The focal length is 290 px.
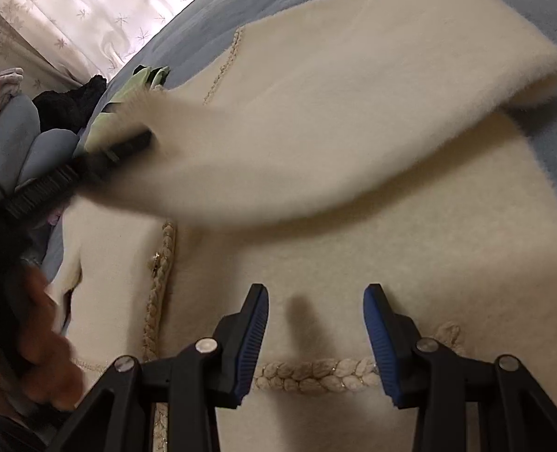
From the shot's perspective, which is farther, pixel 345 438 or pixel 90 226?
pixel 90 226

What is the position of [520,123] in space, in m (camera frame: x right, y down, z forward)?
(0.127, -0.055, 0.105)

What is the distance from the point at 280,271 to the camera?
0.15m

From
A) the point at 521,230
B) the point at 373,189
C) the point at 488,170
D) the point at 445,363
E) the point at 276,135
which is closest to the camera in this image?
the point at 445,363

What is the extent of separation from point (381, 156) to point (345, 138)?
0.03m

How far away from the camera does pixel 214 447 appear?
0.05 m

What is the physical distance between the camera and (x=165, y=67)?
0.50 meters

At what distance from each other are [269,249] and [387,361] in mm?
101

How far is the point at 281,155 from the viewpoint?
0.545ft

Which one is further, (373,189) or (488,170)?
(373,189)

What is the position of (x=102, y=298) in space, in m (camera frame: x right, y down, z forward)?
(-0.203, 0.083, 0.275)

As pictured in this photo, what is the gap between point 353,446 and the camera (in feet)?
0.30

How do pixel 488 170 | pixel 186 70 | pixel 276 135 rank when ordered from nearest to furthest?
pixel 488 170 < pixel 276 135 < pixel 186 70

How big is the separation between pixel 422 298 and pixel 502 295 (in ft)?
0.11

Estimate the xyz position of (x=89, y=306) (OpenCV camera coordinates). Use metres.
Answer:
(-0.243, 0.102, 0.296)

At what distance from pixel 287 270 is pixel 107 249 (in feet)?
0.89

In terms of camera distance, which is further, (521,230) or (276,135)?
(276,135)

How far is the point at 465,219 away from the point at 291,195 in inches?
3.45

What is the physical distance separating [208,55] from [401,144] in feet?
1.38

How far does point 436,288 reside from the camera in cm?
10.2

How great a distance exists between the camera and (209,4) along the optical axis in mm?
600

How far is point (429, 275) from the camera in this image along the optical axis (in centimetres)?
10.6

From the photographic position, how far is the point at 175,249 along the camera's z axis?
225mm
